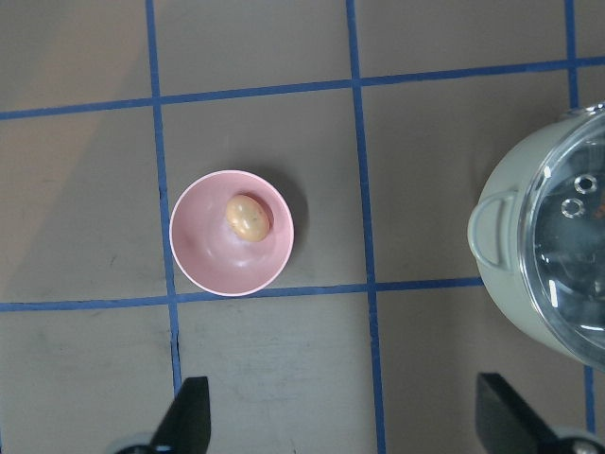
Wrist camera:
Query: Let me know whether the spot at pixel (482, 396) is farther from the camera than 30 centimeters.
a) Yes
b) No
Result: b) No
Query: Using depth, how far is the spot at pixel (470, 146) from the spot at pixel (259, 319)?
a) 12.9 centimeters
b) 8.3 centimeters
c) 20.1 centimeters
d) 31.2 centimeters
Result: d) 31.2 centimeters
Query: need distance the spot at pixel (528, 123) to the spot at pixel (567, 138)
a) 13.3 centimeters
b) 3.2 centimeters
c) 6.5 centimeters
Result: a) 13.3 centimeters
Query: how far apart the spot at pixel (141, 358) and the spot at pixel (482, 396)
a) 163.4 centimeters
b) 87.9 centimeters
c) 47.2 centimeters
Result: c) 47.2 centimeters
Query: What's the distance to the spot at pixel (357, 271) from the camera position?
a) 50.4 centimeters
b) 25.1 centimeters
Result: a) 50.4 centimeters
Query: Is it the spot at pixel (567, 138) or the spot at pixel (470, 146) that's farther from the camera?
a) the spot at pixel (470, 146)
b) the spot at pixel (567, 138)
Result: a) the spot at pixel (470, 146)
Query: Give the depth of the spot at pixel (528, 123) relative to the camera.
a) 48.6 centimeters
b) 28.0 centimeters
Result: a) 48.6 centimeters
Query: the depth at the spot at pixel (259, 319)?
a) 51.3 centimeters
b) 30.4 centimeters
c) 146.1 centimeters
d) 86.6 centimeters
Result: a) 51.3 centimeters
